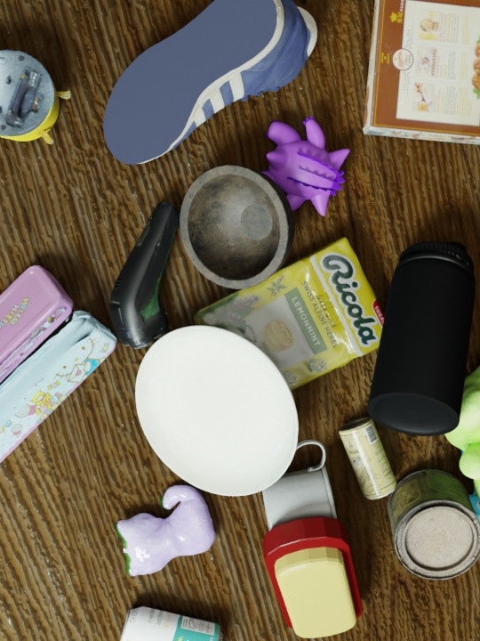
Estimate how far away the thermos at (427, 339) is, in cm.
80.7
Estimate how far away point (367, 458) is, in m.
0.848
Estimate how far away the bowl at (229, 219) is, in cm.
82.2
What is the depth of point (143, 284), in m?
0.807
